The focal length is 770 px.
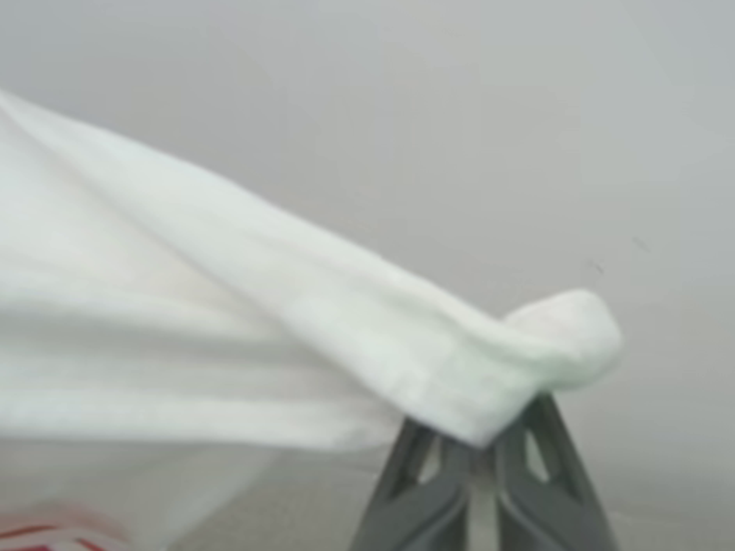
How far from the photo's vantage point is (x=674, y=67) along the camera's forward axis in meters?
0.432

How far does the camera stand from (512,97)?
46.2 cm

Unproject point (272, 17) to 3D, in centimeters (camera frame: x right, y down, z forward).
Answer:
(-5.4, -15.0, 47.3)

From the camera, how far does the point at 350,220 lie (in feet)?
1.726

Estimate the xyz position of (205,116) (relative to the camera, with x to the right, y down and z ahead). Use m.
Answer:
(-0.101, -0.100, 0.513)

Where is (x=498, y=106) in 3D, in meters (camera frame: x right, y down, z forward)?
(0.080, -0.102, 0.467)

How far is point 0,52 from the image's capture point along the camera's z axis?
52.4 centimetres

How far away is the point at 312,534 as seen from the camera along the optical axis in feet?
1.414

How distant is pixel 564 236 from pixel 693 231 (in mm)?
84

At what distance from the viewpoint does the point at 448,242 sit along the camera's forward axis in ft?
1.703

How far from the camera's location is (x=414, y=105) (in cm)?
47.8

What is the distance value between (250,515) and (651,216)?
1.008 ft

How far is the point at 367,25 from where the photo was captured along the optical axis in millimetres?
462

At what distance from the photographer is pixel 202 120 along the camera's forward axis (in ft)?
1.692
